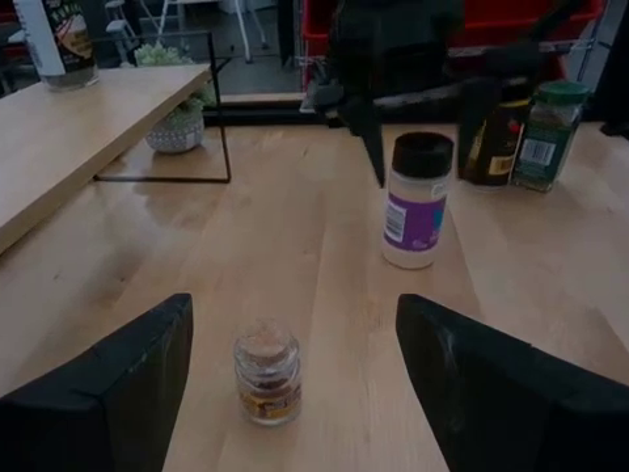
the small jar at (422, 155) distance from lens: 32.6 cm.
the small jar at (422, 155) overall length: 11.7 cm.
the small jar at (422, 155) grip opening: 4.5 cm.
